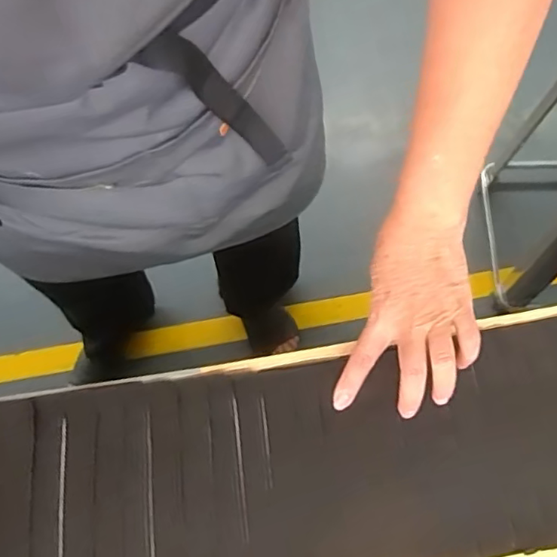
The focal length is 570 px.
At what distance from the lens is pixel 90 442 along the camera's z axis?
0.475 metres

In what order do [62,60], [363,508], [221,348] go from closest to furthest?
[62,60]
[363,508]
[221,348]

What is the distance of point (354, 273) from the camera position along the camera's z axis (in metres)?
1.244

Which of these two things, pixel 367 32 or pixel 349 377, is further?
pixel 367 32

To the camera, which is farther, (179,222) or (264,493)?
(179,222)

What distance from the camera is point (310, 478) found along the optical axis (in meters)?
0.450

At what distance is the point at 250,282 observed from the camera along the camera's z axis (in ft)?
3.964

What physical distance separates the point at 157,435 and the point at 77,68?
11.97 inches

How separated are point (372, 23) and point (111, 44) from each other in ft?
4.237

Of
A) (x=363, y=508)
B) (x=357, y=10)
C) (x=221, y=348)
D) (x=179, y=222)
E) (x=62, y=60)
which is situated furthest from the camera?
(x=357, y=10)

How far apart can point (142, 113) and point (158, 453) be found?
0.260 meters

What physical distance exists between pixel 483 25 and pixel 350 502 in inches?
13.87

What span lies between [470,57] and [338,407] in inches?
11.03

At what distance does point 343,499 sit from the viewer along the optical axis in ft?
1.454

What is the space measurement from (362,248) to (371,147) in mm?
280

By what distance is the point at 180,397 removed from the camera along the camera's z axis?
0.477 meters

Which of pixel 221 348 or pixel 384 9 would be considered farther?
pixel 384 9

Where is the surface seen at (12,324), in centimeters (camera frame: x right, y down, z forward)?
(-59.4, 10.0, 137.8)

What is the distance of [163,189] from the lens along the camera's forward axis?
525 mm

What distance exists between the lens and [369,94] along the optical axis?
54.84 inches

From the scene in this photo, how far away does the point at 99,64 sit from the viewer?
0.856 feet

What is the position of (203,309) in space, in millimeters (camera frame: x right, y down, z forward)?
(-147, 60, 1206)

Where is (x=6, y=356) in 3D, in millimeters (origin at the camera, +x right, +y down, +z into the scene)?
(-572, 162, 1301)
